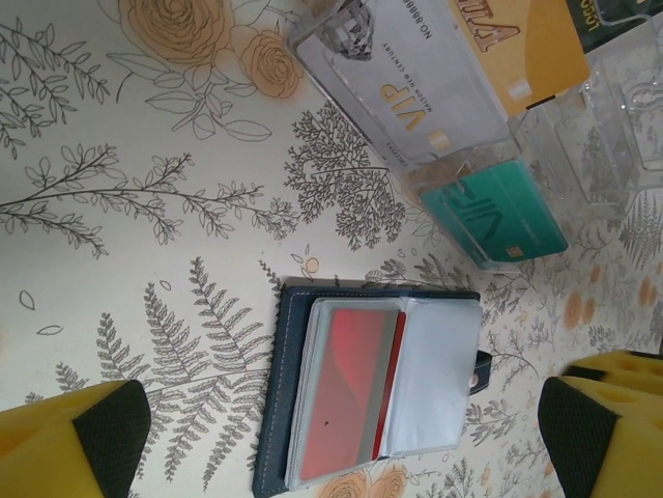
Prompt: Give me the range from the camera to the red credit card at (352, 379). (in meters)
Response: 0.206 meters.

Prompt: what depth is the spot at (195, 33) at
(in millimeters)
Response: 149 millimeters.

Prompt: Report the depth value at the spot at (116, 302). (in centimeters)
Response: Looks like 14.5 centimeters.

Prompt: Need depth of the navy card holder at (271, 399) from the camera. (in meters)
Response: Maybe 0.186 meters.

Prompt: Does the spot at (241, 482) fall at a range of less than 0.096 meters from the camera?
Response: no

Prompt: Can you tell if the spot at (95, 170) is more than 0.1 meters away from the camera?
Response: yes

